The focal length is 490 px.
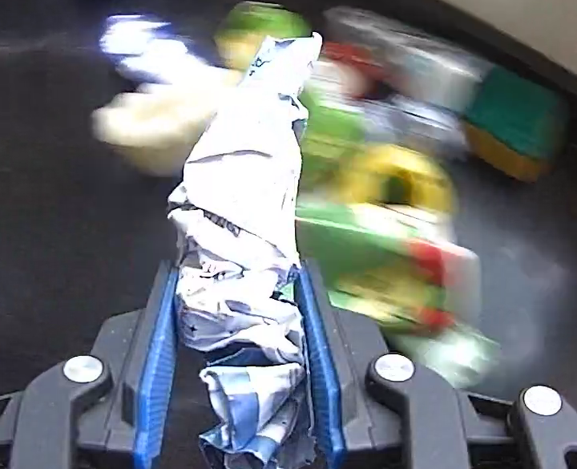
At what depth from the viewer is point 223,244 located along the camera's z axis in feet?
0.400

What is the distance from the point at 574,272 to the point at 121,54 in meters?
0.336

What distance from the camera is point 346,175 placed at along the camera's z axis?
25.5 cm

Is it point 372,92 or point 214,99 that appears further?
point 372,92

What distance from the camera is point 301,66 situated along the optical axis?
15.4 cm

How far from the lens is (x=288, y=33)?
10.84 inches

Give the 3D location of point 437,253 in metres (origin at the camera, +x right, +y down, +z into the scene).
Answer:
(0.061, 0.009, 0.194)

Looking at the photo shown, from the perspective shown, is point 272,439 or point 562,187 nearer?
point 272,439

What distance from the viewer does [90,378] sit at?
7.8 cm

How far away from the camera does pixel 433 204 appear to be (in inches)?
10.09

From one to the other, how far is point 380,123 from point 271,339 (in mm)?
191

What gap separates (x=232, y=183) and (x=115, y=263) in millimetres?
160

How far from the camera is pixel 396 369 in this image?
0.279ft

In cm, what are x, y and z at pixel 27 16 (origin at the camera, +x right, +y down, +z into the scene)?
(-22.7, -18.5, 35.4)

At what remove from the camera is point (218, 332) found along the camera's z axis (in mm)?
111

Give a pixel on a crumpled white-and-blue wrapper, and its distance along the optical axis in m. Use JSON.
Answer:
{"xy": [244, 224], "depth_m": 0.124}

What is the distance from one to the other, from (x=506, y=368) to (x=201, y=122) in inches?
8.29
